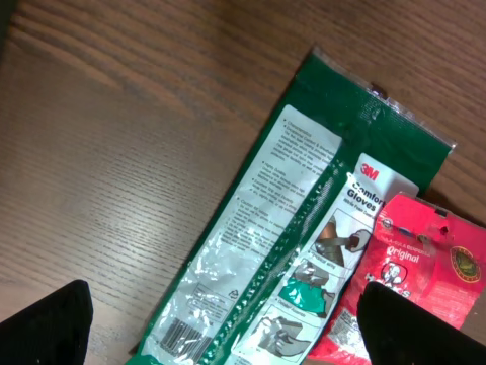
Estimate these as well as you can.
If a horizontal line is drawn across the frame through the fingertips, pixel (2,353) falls below it.
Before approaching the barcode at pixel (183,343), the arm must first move 3.3 cm to the left and 17.3 cm down.
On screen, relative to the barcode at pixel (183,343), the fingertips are higher.
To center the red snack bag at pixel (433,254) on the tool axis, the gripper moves 16.2 cm to the right and 8.8 cm down.
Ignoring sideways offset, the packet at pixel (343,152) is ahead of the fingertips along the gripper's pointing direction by 16.5 cm.
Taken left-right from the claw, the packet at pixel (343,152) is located 9.2 cm to the right.
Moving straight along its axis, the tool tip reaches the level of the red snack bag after 13.0 cm.
